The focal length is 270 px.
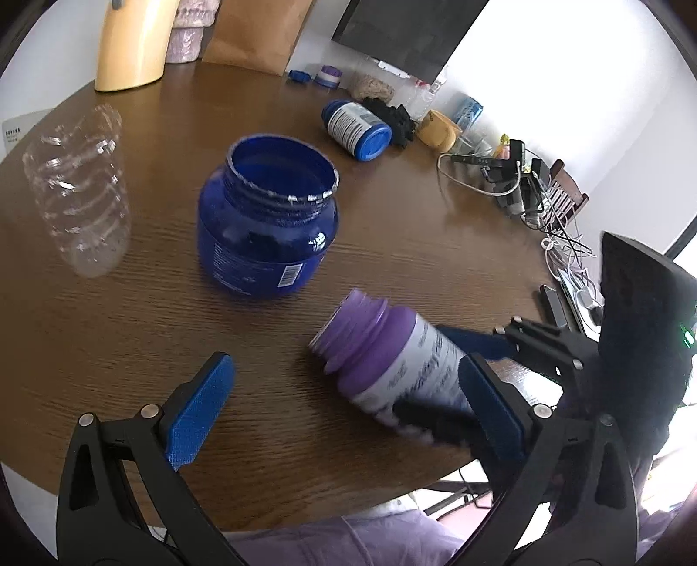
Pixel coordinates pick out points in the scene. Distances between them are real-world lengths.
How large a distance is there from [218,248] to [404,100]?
684mm

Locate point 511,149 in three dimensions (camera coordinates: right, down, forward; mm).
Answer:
(372, -286, 467)

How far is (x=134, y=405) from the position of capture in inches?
3.97

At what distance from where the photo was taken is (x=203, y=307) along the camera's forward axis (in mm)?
153

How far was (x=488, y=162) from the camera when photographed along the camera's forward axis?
1.645ft

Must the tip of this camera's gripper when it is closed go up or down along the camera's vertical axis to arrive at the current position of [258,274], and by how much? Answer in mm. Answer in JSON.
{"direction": "up", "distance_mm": 37}

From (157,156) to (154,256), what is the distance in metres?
0.129

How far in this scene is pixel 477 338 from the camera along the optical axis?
0.157m

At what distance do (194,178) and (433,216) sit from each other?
0.962 ft

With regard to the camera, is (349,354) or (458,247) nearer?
(349,354)

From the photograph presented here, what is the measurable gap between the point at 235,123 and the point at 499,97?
817mm

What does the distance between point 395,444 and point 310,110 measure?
0.474 m

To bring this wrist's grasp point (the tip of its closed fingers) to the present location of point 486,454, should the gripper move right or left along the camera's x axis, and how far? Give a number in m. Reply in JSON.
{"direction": "right", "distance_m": 0.058}

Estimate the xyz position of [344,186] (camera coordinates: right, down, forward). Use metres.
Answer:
(-0.001, -0.104, 0.292)

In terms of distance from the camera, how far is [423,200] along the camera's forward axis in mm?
357

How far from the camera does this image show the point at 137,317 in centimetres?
12.8

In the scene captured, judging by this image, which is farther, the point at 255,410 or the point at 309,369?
the point at 309,369

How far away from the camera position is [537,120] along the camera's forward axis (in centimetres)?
68.1

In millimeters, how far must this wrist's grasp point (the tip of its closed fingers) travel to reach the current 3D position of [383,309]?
27

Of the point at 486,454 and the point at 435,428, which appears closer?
the point at 486,454

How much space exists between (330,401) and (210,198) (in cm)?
13.8

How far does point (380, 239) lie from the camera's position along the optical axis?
0.264 meters

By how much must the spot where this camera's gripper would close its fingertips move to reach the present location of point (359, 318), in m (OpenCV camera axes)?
(0.007, -0.014, 0.001)

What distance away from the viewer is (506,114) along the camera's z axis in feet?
2.190

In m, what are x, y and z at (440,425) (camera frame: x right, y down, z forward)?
(0.043, 0.067, 0.103)

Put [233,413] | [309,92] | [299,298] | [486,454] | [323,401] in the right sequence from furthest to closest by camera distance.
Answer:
[309,92], [299,298], [323,401], [233,413], [486,454]

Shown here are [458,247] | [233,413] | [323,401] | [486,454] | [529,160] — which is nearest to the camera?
[486,454]
